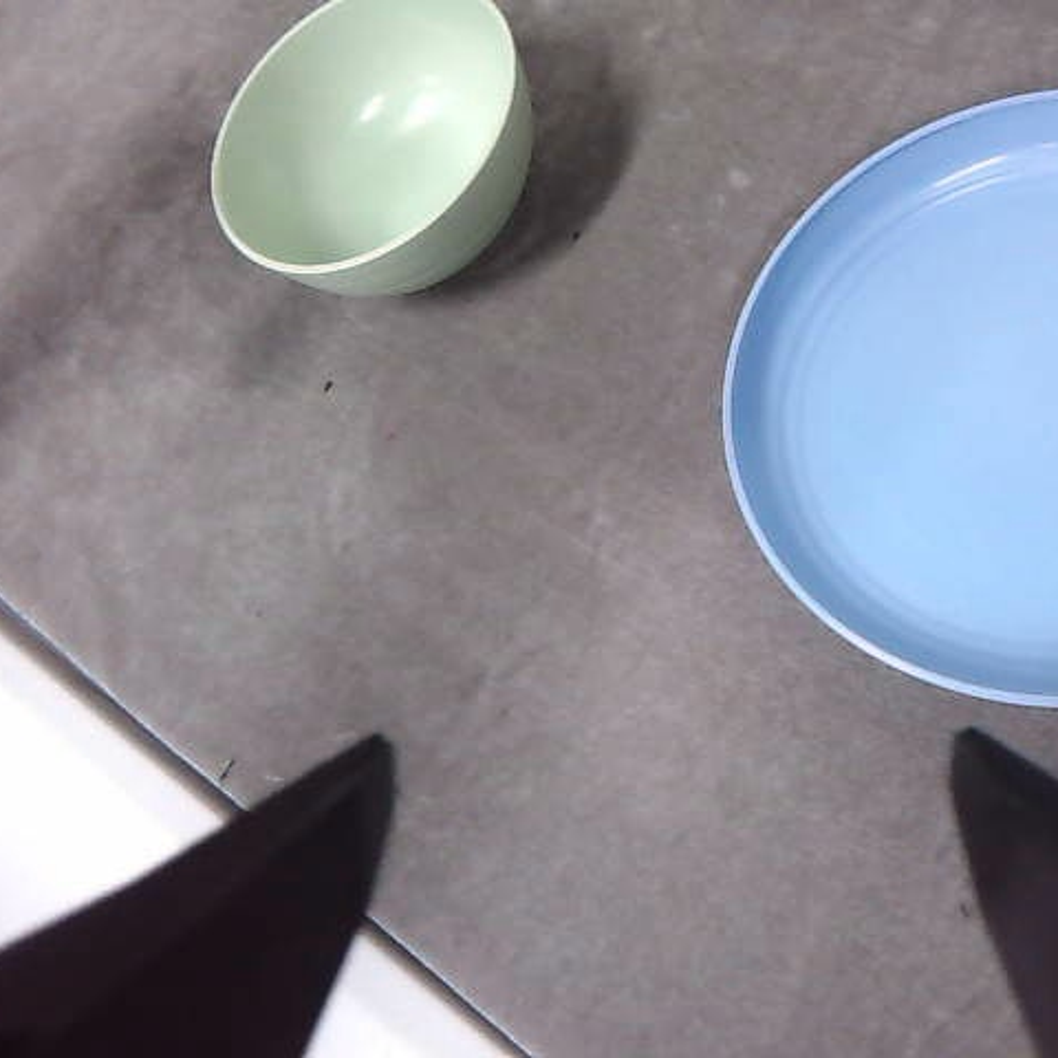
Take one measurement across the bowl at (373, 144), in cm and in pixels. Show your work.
Actual size ≈ 13.1 cm
Edge pixels: (214, 148), (530, 148)
Apparent size = 530 - 214 = 316 px
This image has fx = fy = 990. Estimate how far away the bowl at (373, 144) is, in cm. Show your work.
Distance = focal length · actual size / apparent size = 990 · 13.1 / 316 = 41.0 cm
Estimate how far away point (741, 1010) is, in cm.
29.2
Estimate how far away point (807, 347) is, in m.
0.344
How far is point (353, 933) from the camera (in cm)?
11.1
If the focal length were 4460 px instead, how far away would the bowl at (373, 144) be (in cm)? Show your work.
Distance = focal length · actual size / apparent size = 4460 · 13.1 / 316 = 184.9 cm
